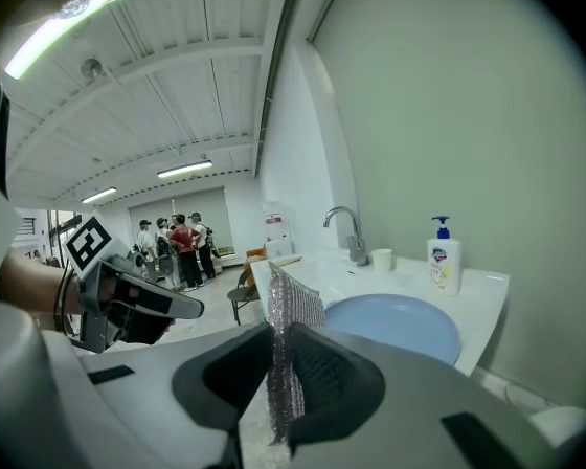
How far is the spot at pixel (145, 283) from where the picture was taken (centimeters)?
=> around 13.1 centimeters
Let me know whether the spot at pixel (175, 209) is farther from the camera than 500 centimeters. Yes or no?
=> no
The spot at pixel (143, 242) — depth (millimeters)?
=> around 2403 millimeters
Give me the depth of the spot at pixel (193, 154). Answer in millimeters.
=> around 2614 millimeters
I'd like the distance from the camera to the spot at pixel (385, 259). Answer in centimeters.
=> around 50.7 centimeters
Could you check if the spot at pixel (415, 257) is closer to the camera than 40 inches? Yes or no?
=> yes
